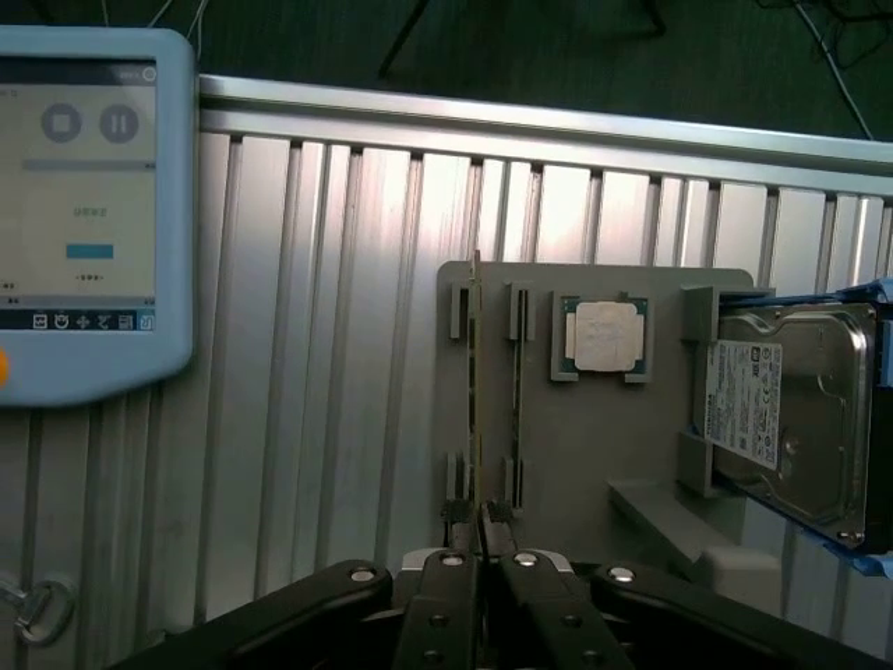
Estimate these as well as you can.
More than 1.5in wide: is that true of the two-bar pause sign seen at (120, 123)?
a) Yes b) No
b
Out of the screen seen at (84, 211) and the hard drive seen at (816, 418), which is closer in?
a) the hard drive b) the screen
a
